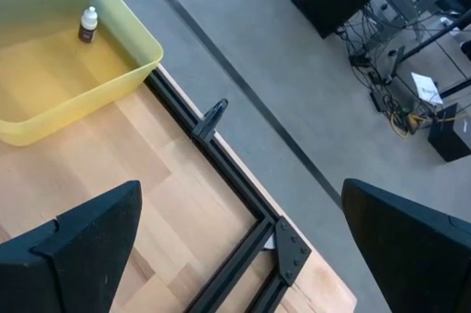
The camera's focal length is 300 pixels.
**Robot: what's my move to the yellow bin at [35, 78] in my own frame, on all axes? [cm]**
left: 21.2 cm; up: 1.0 cm; forward: 23.4 cm

**Robot: what's my move to the small bottle at [89, 21] in my own frame, on all axes? [cm]**
left: 16.3 cm; up: 6.8 cm; forward: 28.0 cm

